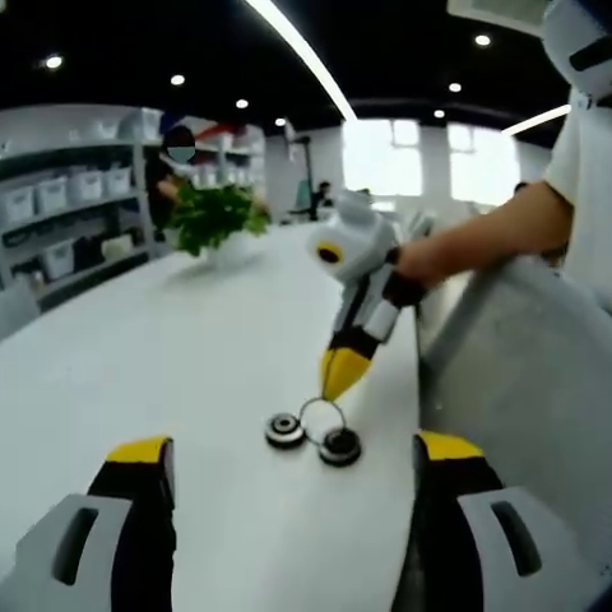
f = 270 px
> Is a leftward sweep from the image centre the one that risks meeting the potted plant?
yes
> Which half of the picture would contain the potted plant, left or right, after a flip that keeps the left and right edges where they are?
left
